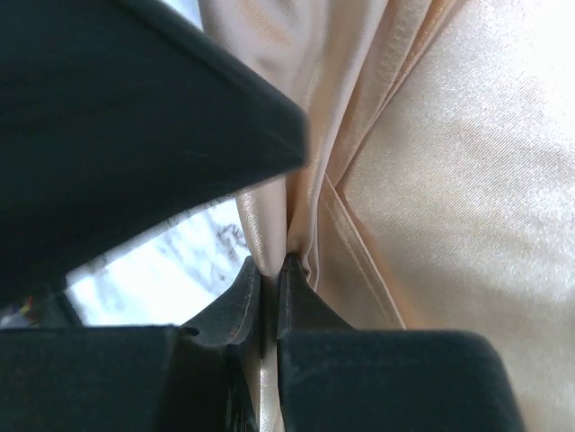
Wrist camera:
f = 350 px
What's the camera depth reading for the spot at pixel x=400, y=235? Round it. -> 12 cm.
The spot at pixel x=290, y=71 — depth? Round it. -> Estimated at 11 cm.
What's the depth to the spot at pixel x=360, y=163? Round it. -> Depth: 13 cm.
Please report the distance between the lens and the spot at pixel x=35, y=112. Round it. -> It's 4 cm away.
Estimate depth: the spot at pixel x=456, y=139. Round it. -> It's 11 cm away.
